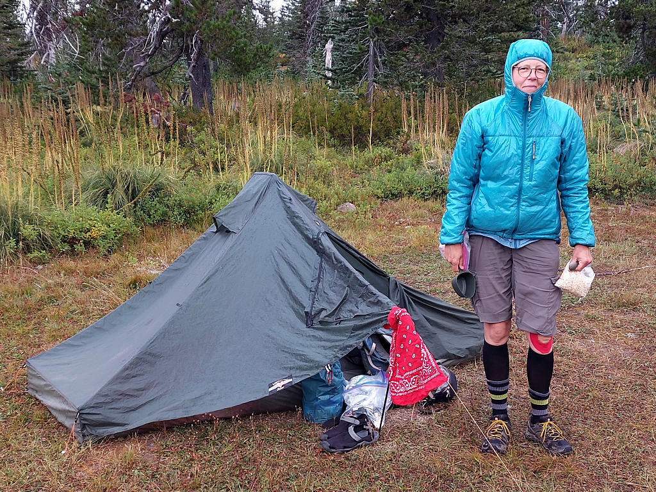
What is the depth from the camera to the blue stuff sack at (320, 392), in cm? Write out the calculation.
Opposite edges: (324, 366), (324, 422)
Real size parallel to the image plane ≈ 31.0 cm
Apparent size = 422 − 366 = 56 px
Focal length ≈ 580 px
Depth = focal length × real size / apparent size = 580 × 31.0 / 56 = 321.1 cm
